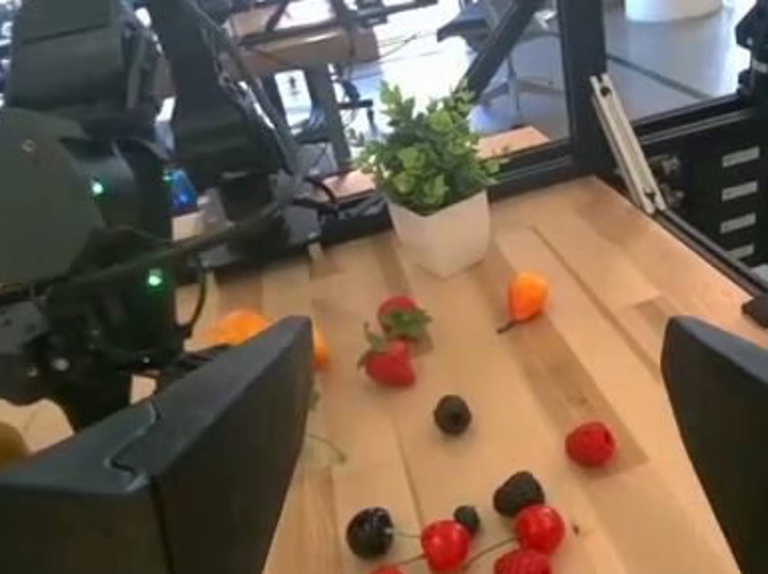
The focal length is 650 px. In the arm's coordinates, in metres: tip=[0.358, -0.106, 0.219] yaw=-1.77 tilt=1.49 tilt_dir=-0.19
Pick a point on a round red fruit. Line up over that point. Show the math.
Round red fruit: at (541, 525)
Where the gripper would land: below the image
Gap right in the image ≈ 0.000 m
Gap up in the image ≈ 0.135 m
Image right, in the arm's axes = (cos(yaw), sin(yaw)) = (cos(-1.77), sin(-1.77)) = (-0.198, -0.980)
Image up, in the arm's axes = (-sin(yaw), cos(yaw)) = (0.980, -0.198)
Move = gap right · image right + gap up · image up = 0.000 · (-0.198, -0.980) + 0.135 · (0.980, -0.198) = (0.132, -0.027) m
Goal = tip + move = (0.358, -0.106) + (0.132, -0.027) = (0.490, -0.133) m
Distance to move = √(0.132² + (-0.027)²) = 0.135 m
Lined up to begin with (within 0.02 m)? 0.135 ≥ 0.02, so no
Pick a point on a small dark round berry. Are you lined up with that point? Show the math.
Small dark round berry: at (368, 533)
Where the gripper would land: below the image
Gap right in the image ≈ -0.087 m
Gap up in the image ≈ 0.145 m
Image right, in the arm's axes = (cos(yaw), sin(yaw)) = (cos(-1.77), sin(-1.77)) = (-0.198, -0.980)
Image up, in the arm's axes = (-sin(yaw), cos(yaw)) = (0.980, -0.198)
Move = gap right · image right + gap up · image up = -0.087 · (-0.198, -0.980) + 0.145 · (0.980, -0.198) = (0.159, 0.057) m
Goal = tip + move = (0.358, -0.106) + (0.159, 0.057) = (0.517, -0.049) m
Distance to move = √(0.159² + 0.057²) = 0.169 m
Lined up (within 0.02 m)? 0.169 ≥ 0.02, so no
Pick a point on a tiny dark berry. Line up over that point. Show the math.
Tiny dark berry: at (465, 515)
Where the gripper would land: below the image
Gap right in the image ≈ -0.037 m
Gap up in the image ≈ 0.154 m
Image right, in the arm's axes = (cos(yaw), sin(yaw)) = (cos(-1.77), sin(-1.77)) = (-0.198, -0.980)
Image up, in the arm's axes = (-sin(yaw), cos(yaw)) = (0.980, -0.198)
Move = gap right · image right + gap up · image up = -0.037 · (-0.198, -0.980) + 0.154 · (0.980, -0.198) = (0.158, 0.006) m
Goal = tip + move = (0.358, -0.106) + (0.158, 0.006) = (0.516, -0.100) m
Distance to move = √(0.158² + 0.006²) = 0.158 m
Lined up to begin with (within 0.02 m)? 0.158 ≥ 0.02, so no
